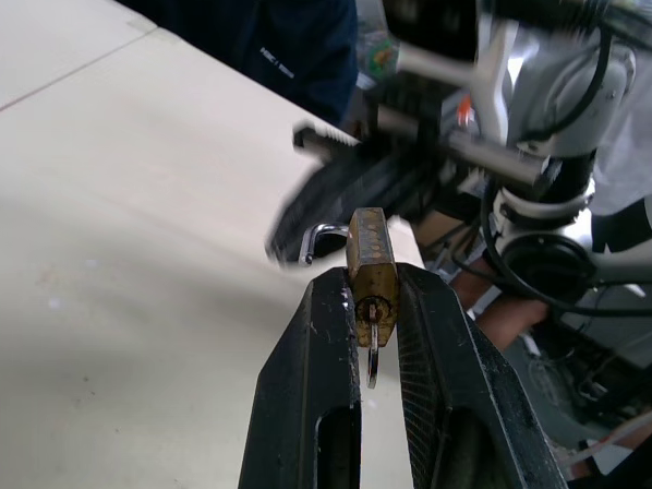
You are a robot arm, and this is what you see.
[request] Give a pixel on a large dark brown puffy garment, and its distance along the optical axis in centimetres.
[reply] Not in the image
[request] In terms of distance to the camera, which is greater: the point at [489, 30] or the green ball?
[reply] Green ball not found
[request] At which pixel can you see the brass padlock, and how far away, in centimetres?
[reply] [371, 273], 9.2 cm
